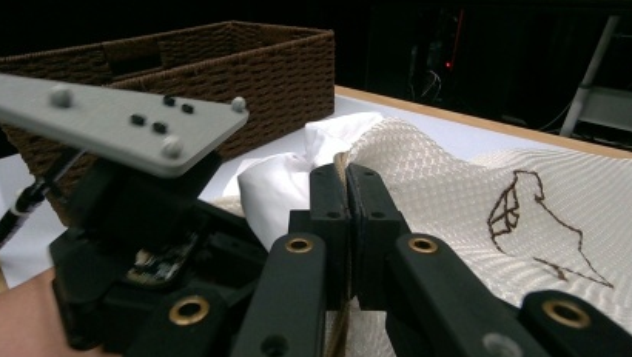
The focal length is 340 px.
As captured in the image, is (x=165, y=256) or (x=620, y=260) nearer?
(x=165, y=256)

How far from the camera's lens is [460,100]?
71.44 inches

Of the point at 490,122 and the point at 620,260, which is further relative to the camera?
the point at 490,122

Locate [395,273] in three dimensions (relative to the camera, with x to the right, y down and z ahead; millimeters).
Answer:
(17, 20, 70)

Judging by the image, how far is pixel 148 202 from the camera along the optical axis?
107 mm

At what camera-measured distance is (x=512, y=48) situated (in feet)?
4.698

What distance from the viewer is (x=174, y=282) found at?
0.123 meters

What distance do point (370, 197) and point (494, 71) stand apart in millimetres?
1752

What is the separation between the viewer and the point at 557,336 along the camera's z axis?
0.051 meters

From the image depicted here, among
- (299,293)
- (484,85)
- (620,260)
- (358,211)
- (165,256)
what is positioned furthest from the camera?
(484,85)

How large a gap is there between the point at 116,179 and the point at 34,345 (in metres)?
0.080

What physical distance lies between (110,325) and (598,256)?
11.42 inches

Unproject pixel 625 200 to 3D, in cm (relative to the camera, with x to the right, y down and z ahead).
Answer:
(21.5, 1.6, 23.4)

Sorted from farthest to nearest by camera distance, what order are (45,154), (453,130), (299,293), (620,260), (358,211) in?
(453,130) > (45,154) > (620,260) > (358,211) > (299,293)

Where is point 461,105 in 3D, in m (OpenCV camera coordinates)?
(0.783, -0.394, 1.805)

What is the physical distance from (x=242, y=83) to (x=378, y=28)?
1.280 meters

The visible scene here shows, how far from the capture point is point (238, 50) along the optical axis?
62.5 centimetres

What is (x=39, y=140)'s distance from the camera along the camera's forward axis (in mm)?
282

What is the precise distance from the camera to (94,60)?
484 millimetres

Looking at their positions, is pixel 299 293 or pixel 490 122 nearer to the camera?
pixel 299 293

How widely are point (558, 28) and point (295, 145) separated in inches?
59.74

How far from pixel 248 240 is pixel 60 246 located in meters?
0.075

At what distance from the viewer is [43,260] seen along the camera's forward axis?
282mm
